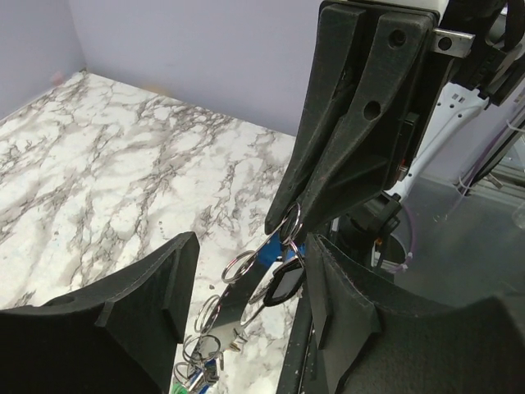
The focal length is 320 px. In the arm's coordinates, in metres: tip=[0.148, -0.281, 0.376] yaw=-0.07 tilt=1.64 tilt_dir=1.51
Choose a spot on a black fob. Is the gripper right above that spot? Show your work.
Black fob: at (285, 281)
Where the gripper would land: (246, 266)
Error right in the image ≈ 0.022 m
Error up in the image ≈ 0.001 m
Image right, in the arm's axes = (cos(yaw), sin(yaw)) = (cos(-0.07), sin(-0.07)) = (0.998, -0.070)
Image up, in the arm's axes = (-sin(yaw), cos(yaw)) = (0.070, 0.998)
Move = error right × image right + error up × image up = 0.022 × (0.998, -0.070) + 0.001 × (0.070, 0.998) = (0.022, -0.001) m
Target = tip + move = (0.148, -0.281) + (0.022, -0.001) = (0.170, -0.282) m
Distance to move = √(0.022² + (-0.001)²) = 0.022 m
Lined up (within 0.02 m)? 0.022 ≥ 0.02, so no
